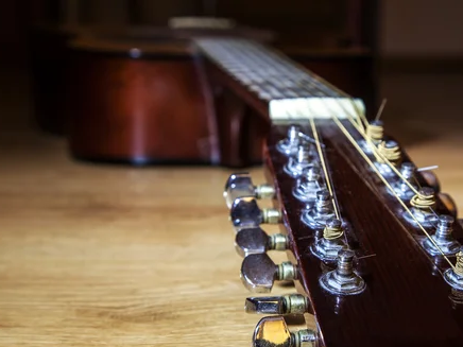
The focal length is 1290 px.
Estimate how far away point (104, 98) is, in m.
1.158
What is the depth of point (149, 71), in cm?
114.5
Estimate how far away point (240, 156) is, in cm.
114.3
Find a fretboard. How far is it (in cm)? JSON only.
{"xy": [278, 80], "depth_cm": 98.6}
